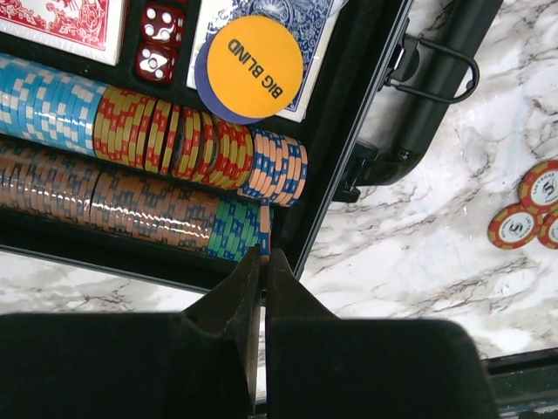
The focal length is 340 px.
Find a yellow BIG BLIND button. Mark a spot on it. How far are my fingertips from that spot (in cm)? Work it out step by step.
Where the fingertips would meet: at (266, 256), depth ≈ 14.9 cm
Yellow BIG BLIND button: at (255, 58), depth ≈ 16.7 cm
Forward = object depth - fingertip depth = 16.7 - 14.9 = 1.8 cm
Right of the fingertips ≈ -0.7 cm
Down from the fingertips ≈ -9.5 cm
Straight-line distance = √(forward² + right² + down²) = √(1.8² + (-0.7)² + (-9.5)²) = 9.7 cm
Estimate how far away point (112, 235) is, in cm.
20.7
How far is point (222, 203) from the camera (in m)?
0.20
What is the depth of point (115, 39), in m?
0.17
